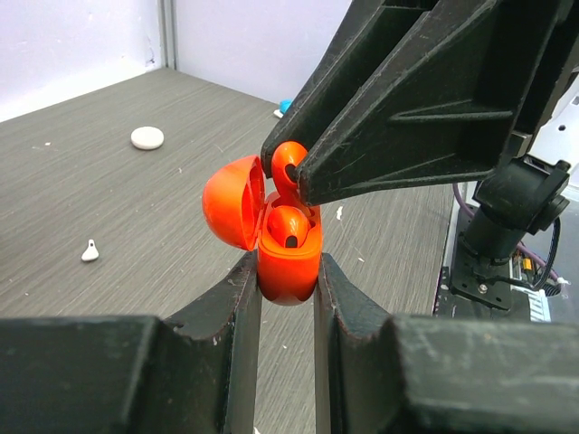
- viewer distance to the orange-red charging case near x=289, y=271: 4.2 in
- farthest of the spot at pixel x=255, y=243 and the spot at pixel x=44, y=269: the spot at pixel x=44, y=269
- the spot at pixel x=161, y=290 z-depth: 14.5 in
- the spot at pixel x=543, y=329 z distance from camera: 1.3 in
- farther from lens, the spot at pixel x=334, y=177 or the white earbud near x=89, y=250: the white earbud near x=89, y=250
